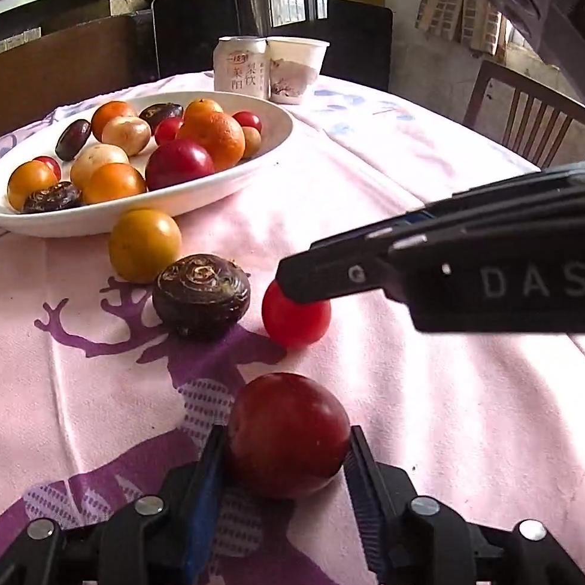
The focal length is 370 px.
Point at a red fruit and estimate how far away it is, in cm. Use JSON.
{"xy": [289, 432], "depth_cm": 10.0}
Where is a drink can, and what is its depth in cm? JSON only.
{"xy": [239, 55], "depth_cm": 30.5}
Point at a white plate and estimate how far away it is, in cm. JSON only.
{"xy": [96, 218], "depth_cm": 16.2}
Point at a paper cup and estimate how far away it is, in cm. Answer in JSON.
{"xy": [296, 61], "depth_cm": 32.8}
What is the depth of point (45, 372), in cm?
14.0
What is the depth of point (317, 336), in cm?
14.7
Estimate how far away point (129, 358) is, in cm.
14.8
